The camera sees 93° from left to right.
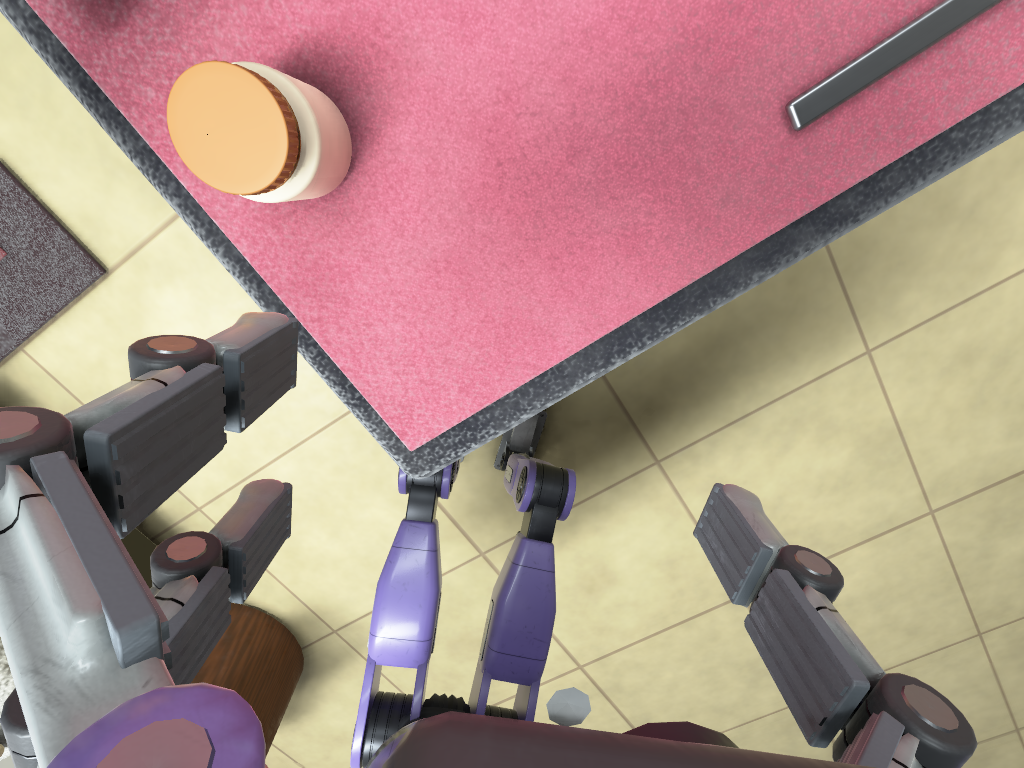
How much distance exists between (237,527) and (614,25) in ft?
1.212

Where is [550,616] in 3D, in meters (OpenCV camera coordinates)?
(0.063, 0.378, 0.795)

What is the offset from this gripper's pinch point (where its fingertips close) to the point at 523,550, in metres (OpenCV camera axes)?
(0.021, 0.252, 0.668)

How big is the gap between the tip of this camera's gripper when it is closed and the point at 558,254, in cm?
27.1

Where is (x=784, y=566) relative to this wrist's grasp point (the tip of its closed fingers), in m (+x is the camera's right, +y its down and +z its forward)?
(0.070, 0.018, -0.030)

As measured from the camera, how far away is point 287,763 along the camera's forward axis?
6.284 feet

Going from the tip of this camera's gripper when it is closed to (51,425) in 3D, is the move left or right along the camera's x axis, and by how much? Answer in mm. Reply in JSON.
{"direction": "left", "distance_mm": 64}

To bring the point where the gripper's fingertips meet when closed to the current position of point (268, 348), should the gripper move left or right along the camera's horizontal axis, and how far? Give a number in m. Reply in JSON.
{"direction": "left", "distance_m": 0.056}

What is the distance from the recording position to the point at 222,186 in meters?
0.274

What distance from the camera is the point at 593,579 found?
1.547m

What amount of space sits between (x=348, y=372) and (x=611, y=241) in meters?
0.246

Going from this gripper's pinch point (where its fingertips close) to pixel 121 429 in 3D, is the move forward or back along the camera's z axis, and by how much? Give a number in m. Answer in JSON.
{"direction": "back", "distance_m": 0.078}

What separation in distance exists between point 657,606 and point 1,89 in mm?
2120

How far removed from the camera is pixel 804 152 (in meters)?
0.358

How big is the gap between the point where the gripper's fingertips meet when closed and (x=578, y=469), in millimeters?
1268

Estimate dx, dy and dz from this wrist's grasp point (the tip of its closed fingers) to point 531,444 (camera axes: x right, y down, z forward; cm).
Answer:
(5.5, 13.7, 117.6)

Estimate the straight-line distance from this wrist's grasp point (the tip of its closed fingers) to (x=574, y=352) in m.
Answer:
0.278

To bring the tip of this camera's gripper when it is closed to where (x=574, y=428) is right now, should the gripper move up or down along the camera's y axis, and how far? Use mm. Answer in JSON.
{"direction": "down", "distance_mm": 94}

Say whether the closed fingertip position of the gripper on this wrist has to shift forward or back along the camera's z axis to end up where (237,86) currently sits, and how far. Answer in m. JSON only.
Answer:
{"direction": "forward", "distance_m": 0.103}

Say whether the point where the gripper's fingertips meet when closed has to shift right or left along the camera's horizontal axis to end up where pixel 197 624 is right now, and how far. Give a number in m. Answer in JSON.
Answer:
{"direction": "left", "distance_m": 0.068}
